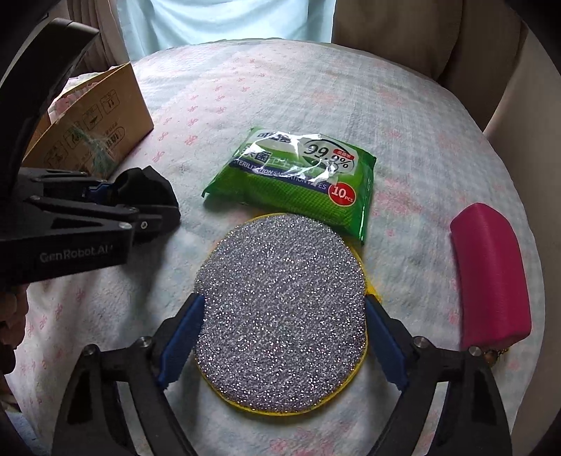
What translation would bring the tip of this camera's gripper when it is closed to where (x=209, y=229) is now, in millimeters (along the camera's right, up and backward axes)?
(-50, 44, -11)

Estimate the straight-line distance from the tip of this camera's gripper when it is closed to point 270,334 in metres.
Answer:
0.037

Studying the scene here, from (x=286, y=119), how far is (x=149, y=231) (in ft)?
0.552

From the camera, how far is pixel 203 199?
153 millimetres

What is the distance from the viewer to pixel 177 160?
0.581ft

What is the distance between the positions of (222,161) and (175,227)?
0.232 ft

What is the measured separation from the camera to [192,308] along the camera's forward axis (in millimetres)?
91

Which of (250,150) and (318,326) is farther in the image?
(250,150)

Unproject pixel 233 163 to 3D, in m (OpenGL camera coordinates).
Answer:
(-0.032, 0.051, -0.135)

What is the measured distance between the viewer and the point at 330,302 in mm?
100

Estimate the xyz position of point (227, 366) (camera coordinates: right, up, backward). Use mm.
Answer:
(-26, -59, -87)

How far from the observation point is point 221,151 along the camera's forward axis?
17.8 centimetres

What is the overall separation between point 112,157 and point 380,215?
0.272 meters

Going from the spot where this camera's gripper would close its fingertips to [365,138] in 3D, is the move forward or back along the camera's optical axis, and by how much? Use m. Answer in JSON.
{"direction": "forward", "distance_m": 0.053}

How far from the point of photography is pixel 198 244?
5.31 inches

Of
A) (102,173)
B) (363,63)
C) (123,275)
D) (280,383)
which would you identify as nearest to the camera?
(280,383)

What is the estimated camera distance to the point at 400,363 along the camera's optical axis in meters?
0.061

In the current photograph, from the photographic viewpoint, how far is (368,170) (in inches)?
5.59

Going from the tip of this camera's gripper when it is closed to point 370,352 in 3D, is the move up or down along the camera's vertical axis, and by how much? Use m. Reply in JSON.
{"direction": "down", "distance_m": 0.024}

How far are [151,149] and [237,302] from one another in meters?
0.199

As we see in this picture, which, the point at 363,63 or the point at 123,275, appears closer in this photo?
the point at 123,275

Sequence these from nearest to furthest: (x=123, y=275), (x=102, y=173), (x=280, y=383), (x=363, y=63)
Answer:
(x=280, y=383), (x=123, y=275), (x=102, y=173), (x=363, y=63)

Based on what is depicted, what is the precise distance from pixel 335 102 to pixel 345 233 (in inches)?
7.52

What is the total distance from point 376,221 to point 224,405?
14.7 cm

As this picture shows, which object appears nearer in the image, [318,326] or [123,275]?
[318,326]

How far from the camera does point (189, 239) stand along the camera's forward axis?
13.7 centimetres

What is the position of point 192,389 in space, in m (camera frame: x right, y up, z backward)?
(-0.049, -0.081, -0.090)
